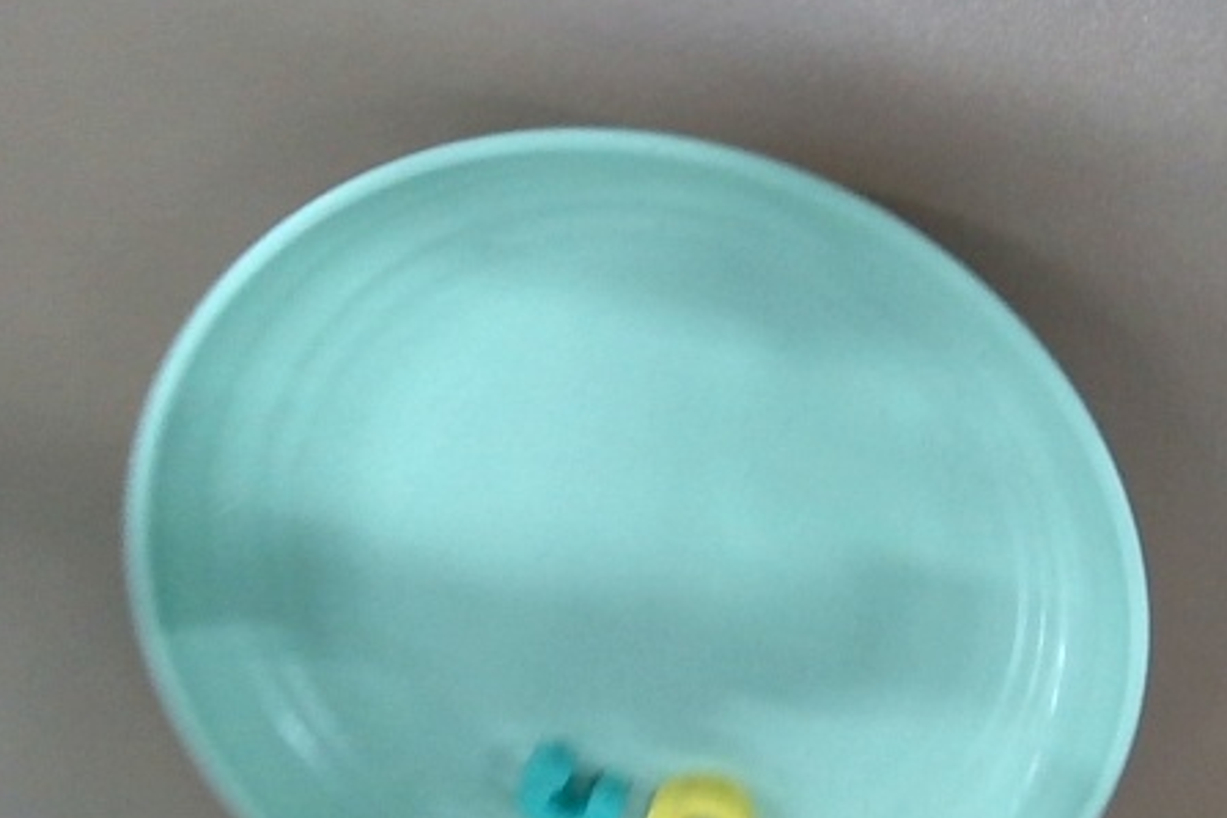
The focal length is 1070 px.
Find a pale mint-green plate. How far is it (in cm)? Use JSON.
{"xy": [610, 443], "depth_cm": 21.2}
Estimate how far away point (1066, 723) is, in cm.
21.2
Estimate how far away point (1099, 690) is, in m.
0.204
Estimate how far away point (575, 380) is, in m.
0.207
